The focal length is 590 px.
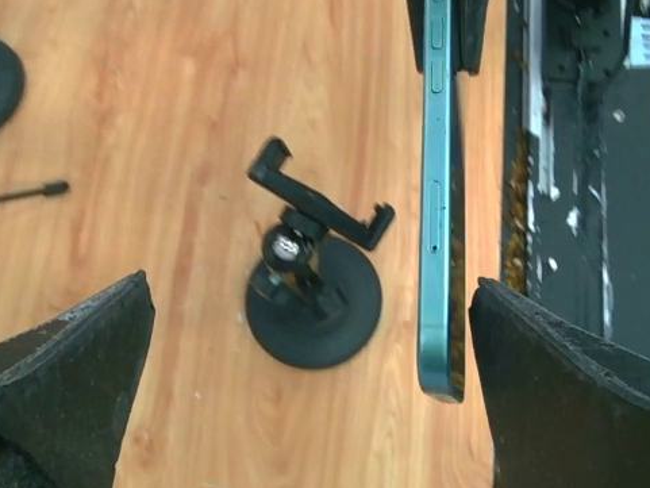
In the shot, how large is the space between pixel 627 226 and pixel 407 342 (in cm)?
21.1

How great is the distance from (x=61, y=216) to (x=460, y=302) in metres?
0.452

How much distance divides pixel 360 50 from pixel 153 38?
19.9 centimetres

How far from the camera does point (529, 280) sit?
0.491 metres

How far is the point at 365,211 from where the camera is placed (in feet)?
1.662

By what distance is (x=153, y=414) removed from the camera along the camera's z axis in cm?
47.4

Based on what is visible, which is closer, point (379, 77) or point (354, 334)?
point (354, 334)

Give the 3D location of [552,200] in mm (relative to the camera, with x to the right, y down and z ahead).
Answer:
(196, -38, 505)

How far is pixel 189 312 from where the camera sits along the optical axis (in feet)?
1.611

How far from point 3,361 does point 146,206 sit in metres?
0.441

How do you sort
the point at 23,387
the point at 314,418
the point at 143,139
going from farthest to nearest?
1. the point at 143,139
2. the point at 314,418
3. the point at 23,387

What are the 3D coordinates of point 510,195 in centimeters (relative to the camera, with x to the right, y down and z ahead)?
(16.3, -4.3, 51.5)

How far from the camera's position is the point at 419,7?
195mm

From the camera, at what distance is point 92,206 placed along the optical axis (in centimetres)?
51.5

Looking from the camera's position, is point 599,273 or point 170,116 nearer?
point 599,273

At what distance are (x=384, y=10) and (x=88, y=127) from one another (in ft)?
0.985

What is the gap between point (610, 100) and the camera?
51.9cm

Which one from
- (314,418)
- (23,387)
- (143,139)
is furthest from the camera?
(143,139)

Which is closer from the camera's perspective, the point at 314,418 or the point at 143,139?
the point at 314,418

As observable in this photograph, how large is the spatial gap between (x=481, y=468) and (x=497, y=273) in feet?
0.504

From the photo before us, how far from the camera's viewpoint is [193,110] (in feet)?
1.750

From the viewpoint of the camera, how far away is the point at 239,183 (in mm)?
516

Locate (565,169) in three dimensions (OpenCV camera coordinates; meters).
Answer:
(0.210, -0.065, 0.510)
